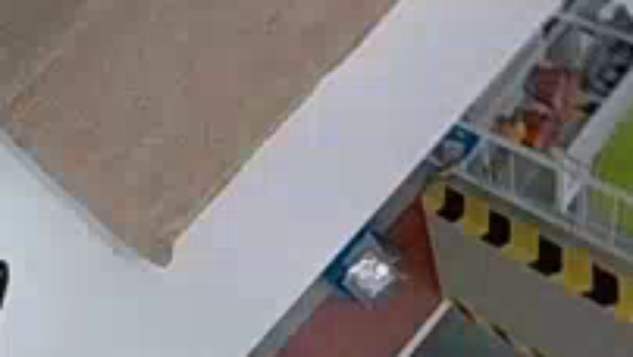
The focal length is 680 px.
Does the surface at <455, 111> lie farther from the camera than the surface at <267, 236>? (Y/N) Y
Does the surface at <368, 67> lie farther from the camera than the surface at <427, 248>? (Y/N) N
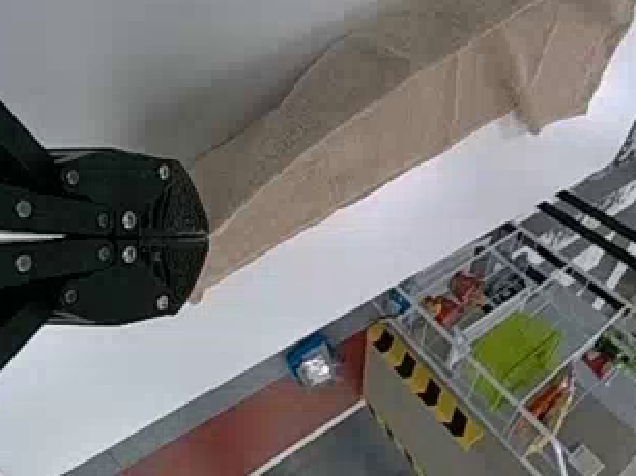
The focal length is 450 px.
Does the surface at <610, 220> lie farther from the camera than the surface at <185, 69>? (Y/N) Y
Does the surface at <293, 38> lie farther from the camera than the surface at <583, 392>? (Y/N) N
